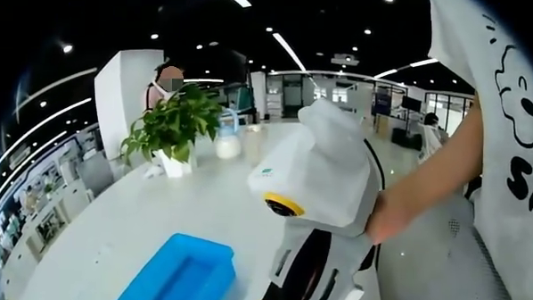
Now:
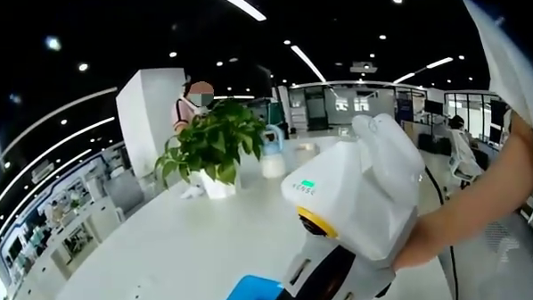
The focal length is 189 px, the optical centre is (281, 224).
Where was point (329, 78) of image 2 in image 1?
[309, 67]
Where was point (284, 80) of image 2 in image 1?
[263, 66]
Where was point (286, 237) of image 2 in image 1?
[223, 208]
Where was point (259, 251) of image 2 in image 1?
[198, 219]
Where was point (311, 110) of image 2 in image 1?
[287, 97]
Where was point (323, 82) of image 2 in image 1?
[302, 71]
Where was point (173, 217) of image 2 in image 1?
[134, 194]
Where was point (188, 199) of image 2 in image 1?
[150, 178]
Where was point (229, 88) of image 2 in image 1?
[207, 71]
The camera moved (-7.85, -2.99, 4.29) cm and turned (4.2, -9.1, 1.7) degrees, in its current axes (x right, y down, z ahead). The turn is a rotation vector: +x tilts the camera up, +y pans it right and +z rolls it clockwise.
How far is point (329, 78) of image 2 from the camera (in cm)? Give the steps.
In image 1: (309, 67)
Lens distortion: too large to triangulate
Depth ≈ 445.3 cm
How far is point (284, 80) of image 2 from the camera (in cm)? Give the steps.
In image 1: (263, 66)
Lens distortion: too large to triangulate
Depth ≈ 475.9 cm
